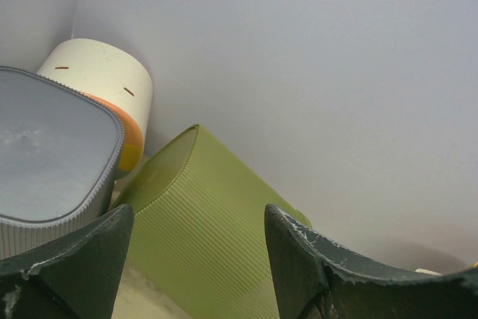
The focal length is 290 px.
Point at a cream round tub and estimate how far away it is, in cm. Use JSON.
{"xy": [105, 73], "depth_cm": 50.1}
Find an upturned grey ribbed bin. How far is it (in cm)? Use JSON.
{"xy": [15, 153], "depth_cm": 30.3}
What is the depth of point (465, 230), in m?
0.664
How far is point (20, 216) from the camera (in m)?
0.267
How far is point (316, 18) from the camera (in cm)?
46.9
